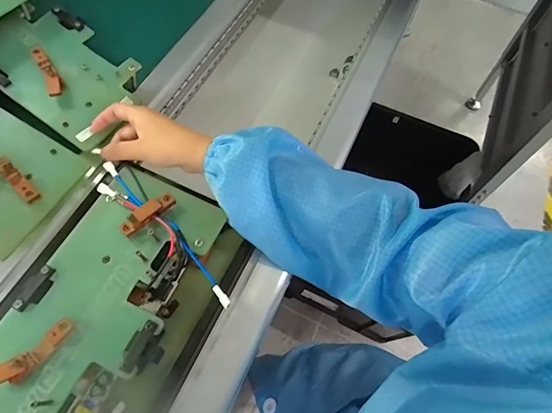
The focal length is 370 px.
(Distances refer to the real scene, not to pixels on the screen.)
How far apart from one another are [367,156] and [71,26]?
3.442ft

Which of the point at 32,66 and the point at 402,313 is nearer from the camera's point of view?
the point at 402,313

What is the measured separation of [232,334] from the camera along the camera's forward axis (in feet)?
1.26

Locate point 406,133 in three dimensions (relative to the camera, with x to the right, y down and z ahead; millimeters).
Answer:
(421, -238, 1197)

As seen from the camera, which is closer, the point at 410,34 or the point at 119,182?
the point at 119,182

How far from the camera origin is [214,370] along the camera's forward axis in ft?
1.24

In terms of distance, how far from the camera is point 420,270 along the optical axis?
1.039 ft

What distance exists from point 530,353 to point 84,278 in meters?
0.36

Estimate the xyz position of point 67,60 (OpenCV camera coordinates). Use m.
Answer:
(-0.261, -0.183, 0.457)

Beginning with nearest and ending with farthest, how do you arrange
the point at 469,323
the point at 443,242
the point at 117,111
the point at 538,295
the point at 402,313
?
the point at 538,295 → the point at 469,323 → the point at 443,242 → the point at 402,313 → the point at 117,111

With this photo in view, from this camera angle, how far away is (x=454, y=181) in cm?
106.5

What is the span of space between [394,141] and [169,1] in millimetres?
884

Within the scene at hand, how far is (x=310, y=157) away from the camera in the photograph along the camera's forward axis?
0.42 meters

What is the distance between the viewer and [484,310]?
0.26 m

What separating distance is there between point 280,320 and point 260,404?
0.62m

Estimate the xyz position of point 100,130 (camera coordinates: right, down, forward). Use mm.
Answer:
(-205, -89, 428)

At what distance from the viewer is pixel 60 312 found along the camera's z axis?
1.136 ft

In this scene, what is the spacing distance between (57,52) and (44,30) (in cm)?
3.7

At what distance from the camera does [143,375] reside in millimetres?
361

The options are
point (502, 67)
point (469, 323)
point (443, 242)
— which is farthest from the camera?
point (502, 67)

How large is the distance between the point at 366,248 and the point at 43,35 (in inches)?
18.61

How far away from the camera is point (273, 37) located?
725 mm

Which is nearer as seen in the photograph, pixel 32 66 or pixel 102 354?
pixel 102 354
